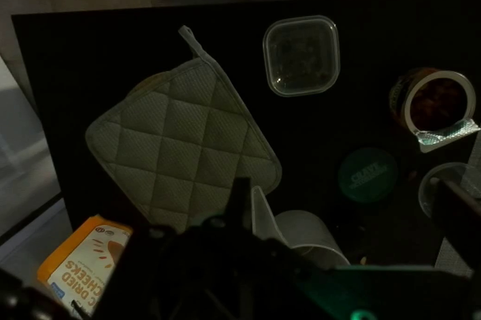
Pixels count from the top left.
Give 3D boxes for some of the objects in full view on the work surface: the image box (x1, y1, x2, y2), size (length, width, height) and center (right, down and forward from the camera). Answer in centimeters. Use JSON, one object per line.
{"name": "open food can", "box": [389, 67, 481, 153], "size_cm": [9.2, 8.8, 7.3], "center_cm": [23.4, -7.2, 40.2]}
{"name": "clear square plastic container", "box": [263, 16, 340, 97], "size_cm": [9.2, 9.1, 1.6], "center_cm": [7.7, -13.0, 42.3]}

